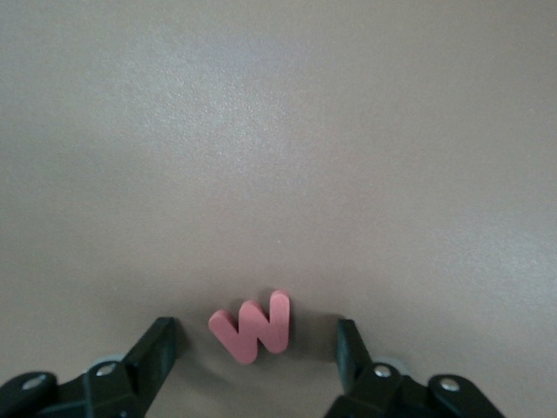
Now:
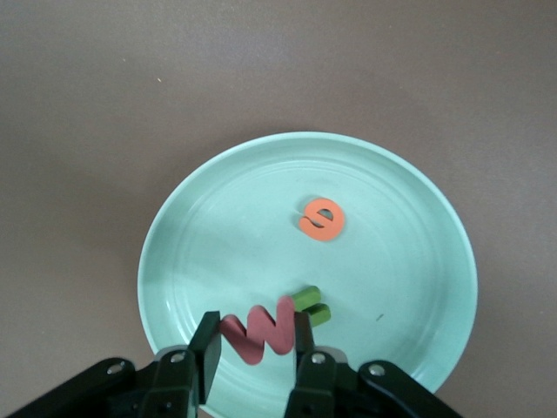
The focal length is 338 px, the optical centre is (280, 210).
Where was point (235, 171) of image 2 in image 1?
out of view
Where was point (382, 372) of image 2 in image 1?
on the gripper
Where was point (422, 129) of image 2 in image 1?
out of view
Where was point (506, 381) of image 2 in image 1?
out of view
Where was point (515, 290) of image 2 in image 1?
out of view
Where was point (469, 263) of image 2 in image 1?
out of view
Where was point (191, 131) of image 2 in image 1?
out of view
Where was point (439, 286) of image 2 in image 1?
out of view
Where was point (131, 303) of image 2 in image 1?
out of view
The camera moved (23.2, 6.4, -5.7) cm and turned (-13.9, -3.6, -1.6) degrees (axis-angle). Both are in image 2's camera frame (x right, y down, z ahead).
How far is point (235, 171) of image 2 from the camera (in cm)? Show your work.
In image 1: out of view, so can't triangulate
Estimated depth ≈ 19.5 cm
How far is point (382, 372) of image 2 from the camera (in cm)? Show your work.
In image 1: it moves with the camera, so can't triangulate
Estimated depth ≈ 10.6 cm
